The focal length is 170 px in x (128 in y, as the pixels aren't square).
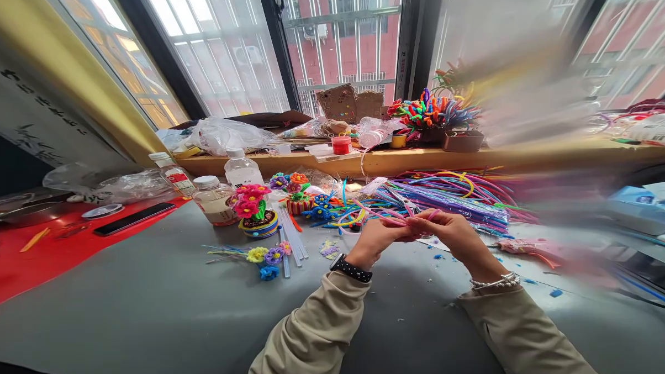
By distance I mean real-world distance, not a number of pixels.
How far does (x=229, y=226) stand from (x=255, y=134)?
1.530ft

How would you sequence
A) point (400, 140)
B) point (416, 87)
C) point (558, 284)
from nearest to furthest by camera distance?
point (558, 284), point (400, 140), point (416, 87)

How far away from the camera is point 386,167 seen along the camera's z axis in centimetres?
57.5

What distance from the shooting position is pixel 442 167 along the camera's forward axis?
0.52 m

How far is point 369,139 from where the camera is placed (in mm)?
539

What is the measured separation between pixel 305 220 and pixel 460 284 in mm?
332

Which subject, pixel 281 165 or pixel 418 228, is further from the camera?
pixel 281 165

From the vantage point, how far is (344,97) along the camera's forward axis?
3.292 feet

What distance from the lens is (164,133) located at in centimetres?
94.3

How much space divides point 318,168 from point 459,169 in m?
0.46

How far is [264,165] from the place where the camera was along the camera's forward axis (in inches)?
25.49

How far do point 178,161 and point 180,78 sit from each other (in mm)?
855

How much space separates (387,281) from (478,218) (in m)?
0.27

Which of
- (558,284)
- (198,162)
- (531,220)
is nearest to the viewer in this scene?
(558,284)

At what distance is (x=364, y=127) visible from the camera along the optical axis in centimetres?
66.1

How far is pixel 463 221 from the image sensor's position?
234 mm

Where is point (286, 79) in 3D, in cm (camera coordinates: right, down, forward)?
(-24.8, -79.4, 98.3)

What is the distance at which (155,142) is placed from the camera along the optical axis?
679 mm

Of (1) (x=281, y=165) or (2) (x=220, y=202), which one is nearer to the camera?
(2) (x=220, y=202)

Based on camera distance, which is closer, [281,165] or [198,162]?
[281,165]

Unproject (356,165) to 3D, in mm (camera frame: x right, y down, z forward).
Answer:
(89, -101, 614)

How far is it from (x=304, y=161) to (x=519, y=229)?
24.54 inches

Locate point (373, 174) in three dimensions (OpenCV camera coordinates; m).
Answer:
(0.147, -0.061, 0.612)
